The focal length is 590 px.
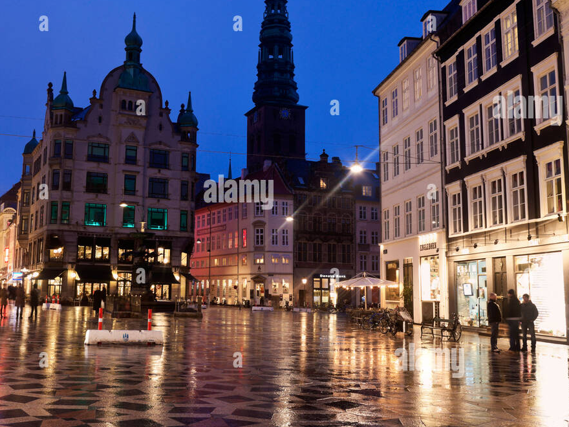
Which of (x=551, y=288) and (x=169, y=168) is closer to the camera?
(x=551, y=288)

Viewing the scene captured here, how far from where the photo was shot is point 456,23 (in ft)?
107

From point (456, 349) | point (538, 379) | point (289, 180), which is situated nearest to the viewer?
point (538, 379)

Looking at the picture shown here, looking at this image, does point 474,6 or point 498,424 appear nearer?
point 498,424

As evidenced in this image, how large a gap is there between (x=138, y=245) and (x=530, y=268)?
133ft

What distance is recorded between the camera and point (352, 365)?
49.3 feet

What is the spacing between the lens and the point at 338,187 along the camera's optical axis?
78528mm

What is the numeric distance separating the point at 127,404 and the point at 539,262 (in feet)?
66.3

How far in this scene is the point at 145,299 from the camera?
35.7 metres

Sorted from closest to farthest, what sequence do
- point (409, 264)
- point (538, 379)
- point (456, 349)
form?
point (538, 379) → point (456, 349) → point (409, 264)

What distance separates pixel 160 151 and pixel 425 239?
117 ft

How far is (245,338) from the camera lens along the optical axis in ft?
77.4

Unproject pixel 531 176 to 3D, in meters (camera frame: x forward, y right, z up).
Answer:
(25.34, 10.09, 1.52)

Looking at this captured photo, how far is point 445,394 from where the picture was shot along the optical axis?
10721 mm

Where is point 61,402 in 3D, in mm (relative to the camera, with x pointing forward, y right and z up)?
(8828, -3406, -2884)

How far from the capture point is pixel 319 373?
13.3 meters

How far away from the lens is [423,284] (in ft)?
115

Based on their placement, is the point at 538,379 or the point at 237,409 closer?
the point at 237,409

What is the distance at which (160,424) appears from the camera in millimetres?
7576

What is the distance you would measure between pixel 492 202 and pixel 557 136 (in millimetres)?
5550

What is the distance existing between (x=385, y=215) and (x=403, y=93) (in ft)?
27.4

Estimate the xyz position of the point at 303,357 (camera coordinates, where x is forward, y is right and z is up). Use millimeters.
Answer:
(16798, 524, -4054)

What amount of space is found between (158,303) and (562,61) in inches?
1162
